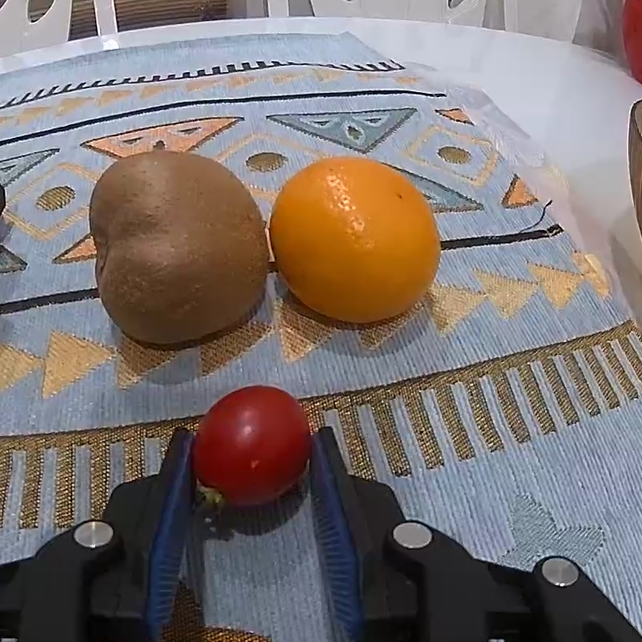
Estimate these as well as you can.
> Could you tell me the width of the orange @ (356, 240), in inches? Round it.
2in
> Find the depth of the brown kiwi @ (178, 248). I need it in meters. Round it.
0.13m
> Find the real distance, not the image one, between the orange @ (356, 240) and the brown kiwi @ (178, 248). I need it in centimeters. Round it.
5cm
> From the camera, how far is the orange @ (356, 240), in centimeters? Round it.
14cm
